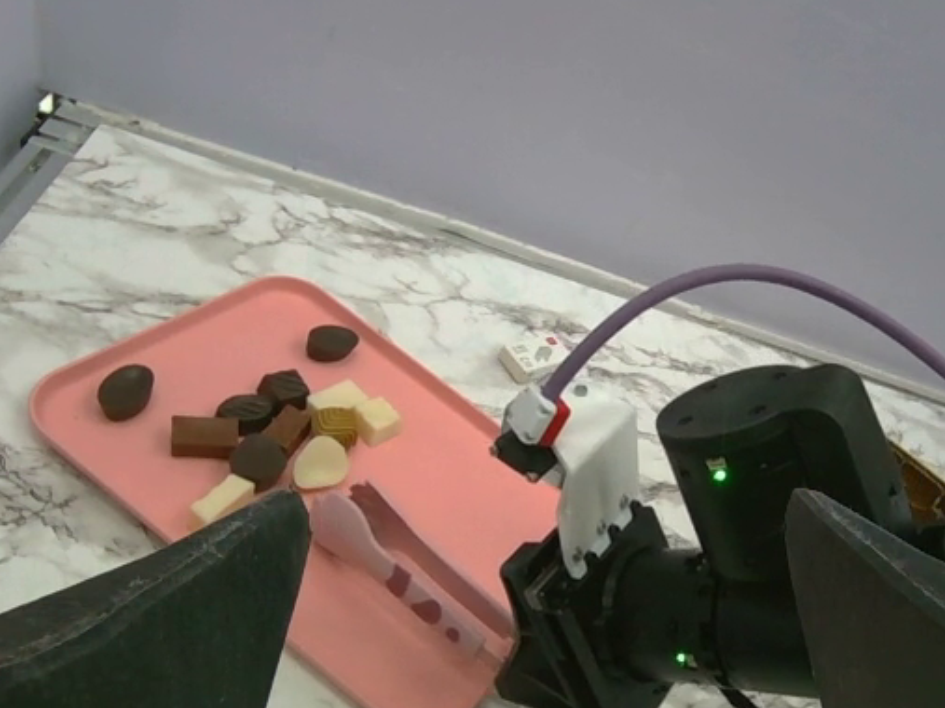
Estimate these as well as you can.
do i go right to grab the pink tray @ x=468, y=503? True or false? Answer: false
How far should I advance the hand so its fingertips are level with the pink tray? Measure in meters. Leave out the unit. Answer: 0.215
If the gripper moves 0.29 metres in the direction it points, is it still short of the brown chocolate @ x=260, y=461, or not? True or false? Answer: false
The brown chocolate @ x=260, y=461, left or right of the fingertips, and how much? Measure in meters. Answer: 0.179 left
